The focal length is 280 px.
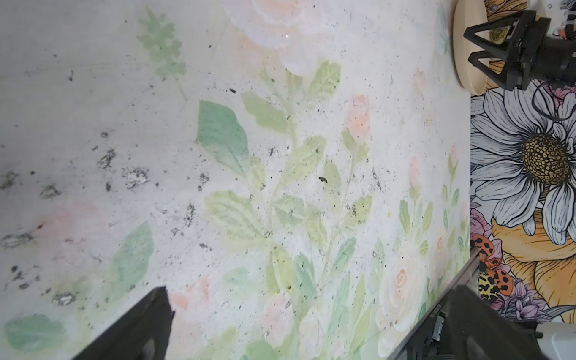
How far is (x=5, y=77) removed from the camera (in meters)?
0.12

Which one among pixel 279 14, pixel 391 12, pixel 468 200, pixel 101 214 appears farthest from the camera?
pixel 468 200

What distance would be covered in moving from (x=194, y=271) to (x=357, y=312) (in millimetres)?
203

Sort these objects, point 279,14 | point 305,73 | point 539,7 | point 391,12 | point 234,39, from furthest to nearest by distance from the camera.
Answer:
1. point 539,7
2. point 391,12
3. point 305,73
4. point 279,14
5. point 234,39

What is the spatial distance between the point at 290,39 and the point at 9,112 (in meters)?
0.17

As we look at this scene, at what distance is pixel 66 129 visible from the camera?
136mm

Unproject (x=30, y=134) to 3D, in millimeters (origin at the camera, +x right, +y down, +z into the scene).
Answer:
(-108, -19, 128)

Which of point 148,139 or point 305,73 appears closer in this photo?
point 148,139

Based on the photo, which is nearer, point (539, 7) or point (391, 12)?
point (391, 12)

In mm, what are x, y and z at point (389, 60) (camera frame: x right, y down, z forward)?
(125, -138, 327)

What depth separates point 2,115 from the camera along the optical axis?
122 millimetres

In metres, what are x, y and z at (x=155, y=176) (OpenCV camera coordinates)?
(-0.072, -0.003, 0.164)

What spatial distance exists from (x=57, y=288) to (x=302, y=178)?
159 millimetres

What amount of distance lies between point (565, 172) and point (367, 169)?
1.794ft

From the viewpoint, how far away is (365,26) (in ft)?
0.95

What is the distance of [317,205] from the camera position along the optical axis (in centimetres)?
25.8

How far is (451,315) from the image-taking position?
9.9 centimetres

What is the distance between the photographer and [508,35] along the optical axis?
1.192ft

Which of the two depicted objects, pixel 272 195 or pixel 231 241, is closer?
pixel 231 241

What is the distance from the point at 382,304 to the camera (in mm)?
356

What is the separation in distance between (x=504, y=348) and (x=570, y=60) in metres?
0.46

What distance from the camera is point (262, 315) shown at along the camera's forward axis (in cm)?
22.6

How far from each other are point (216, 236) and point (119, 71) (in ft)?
0.34
